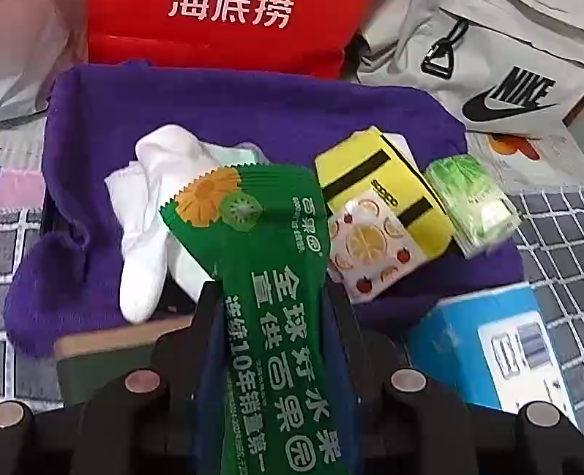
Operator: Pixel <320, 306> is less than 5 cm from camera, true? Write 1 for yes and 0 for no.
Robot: 0
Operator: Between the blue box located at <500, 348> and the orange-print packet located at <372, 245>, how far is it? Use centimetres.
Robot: 11.0 cm
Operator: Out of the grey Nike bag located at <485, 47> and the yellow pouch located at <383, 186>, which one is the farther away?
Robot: The grey Nike bag
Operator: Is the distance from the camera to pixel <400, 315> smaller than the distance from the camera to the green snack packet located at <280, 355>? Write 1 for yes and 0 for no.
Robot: 0
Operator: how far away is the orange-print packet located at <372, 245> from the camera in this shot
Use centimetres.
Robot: 30.1 cm
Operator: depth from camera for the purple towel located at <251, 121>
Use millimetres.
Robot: 363 mm
